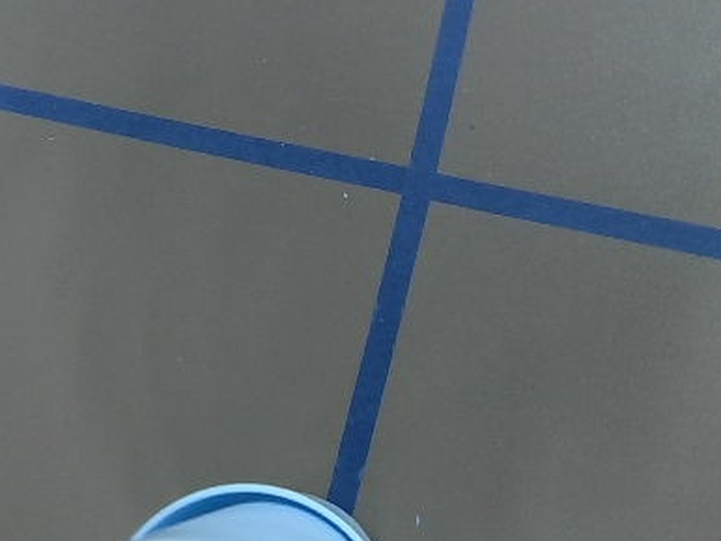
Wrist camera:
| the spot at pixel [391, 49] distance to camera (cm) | 31.5 |
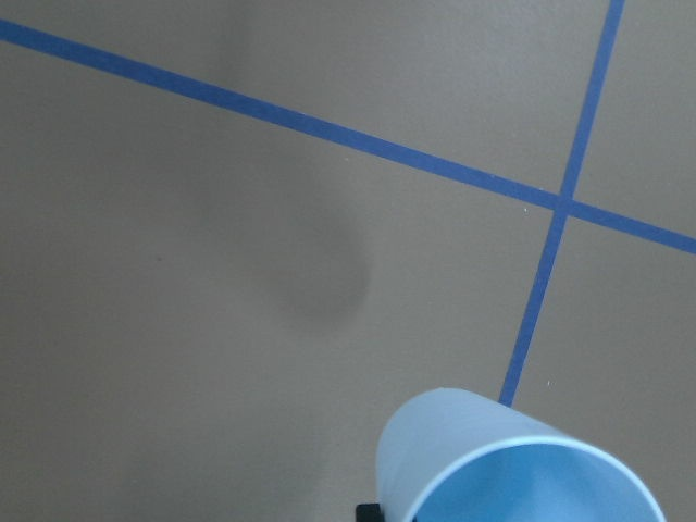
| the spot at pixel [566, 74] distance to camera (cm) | 31.0 |
